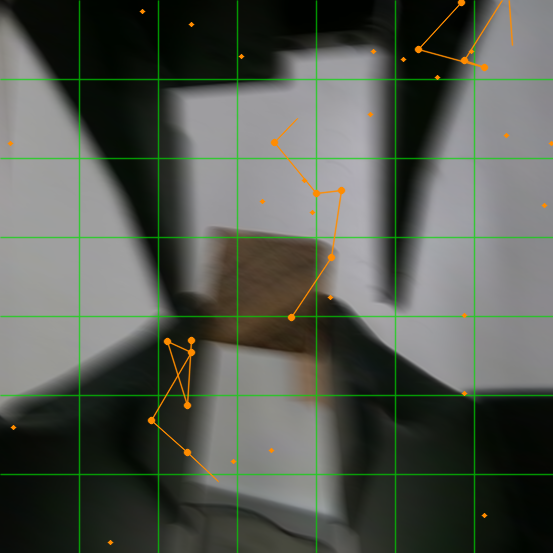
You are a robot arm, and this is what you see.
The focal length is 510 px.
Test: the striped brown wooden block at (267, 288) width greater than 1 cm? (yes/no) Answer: yes
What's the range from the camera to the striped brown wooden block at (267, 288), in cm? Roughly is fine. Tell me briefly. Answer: Close to 13 cm.
